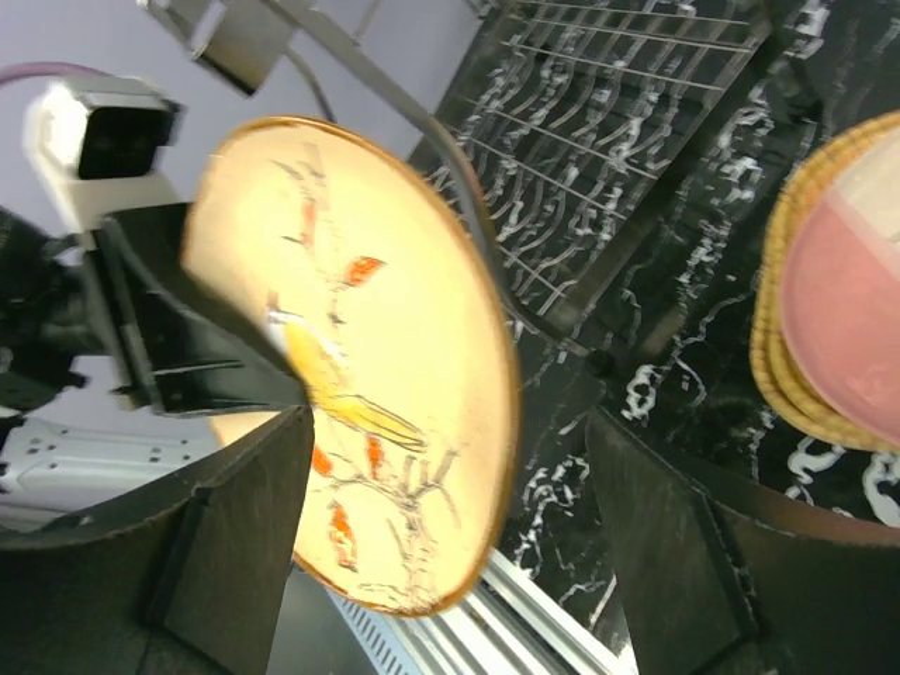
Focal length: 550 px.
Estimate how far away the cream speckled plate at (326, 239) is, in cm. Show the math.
Actual size ~ 17.7 cm
Edge pixels: (278, 119), (461, 594)
Size in pixels = sqrt((461 - 278)**2 + (594 - 119)**2) = 509 px
Depth = focal length * actual size / size in pixels = 550 * 17.7 / 509 = 19.1 cm
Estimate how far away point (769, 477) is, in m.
0.359
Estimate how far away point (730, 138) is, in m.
0.471
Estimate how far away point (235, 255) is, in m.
0.242
